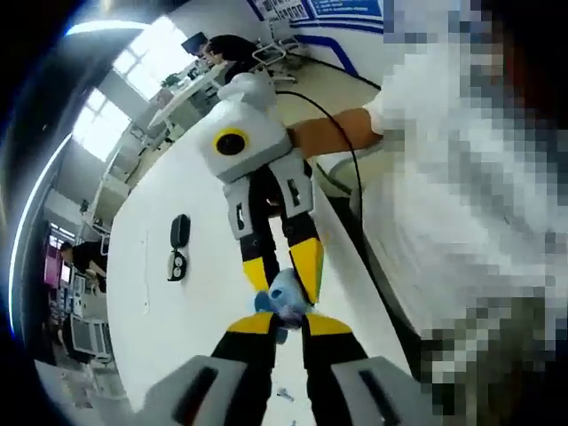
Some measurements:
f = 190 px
The blue case at pixel column 284, row 295 appears at a camera distance of 12.2 centimetres.
Measured from the camera, the closer of point column 372, row 110 and point column 225, row 235 is point column 372, row 110.
Point column 153, row 142 appears at a camera distance of 213.4 centimetres.
The extra depth of point column 338, row 77 over point column 311, row 266 is 151.5 centimetres.
The range from the camera to point column 193, row 88 is 140.7 centimetres.
